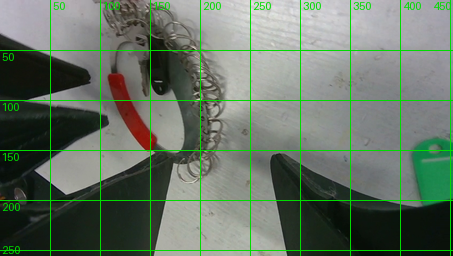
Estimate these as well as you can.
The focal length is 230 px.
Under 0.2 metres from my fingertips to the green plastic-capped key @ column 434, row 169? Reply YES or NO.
YES

